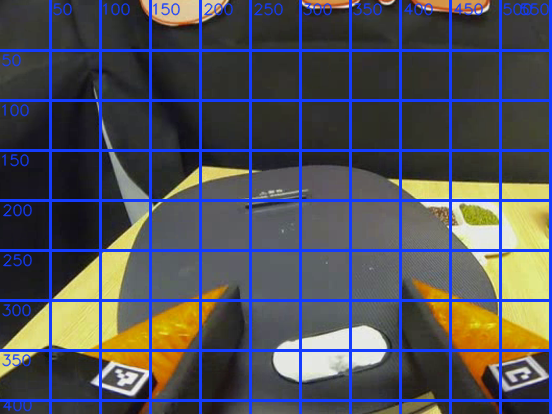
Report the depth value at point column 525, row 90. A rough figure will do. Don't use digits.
four hundred eighty-two millimetres
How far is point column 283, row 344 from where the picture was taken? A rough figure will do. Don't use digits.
one hundred forty-one millimetres
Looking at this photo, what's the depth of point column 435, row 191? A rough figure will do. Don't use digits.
six hundred millimetres
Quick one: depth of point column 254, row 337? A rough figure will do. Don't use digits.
one hundred forty-seven millimetres
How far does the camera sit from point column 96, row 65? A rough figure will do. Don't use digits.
eight hundred nineteen millimetres
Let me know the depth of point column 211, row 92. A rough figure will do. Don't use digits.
seven hundred fifty-five millimetres
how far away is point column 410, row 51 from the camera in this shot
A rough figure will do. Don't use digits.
five hundred sixteen millimetres
